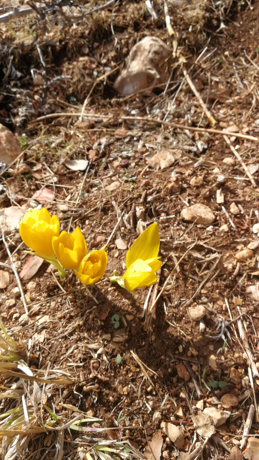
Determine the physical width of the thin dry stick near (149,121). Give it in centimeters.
0.6 cm
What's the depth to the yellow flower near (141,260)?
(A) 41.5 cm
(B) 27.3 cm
(B) 27.3 cm
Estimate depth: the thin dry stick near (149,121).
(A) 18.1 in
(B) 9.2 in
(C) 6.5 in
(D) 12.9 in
(A) 18.1 in
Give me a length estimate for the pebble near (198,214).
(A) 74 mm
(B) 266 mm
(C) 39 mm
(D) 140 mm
(C) 39 mm
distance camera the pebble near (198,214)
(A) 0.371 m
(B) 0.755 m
(A) 0.371 m
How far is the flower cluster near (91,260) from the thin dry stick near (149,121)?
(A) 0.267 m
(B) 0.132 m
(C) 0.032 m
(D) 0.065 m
(A) 0.267 m
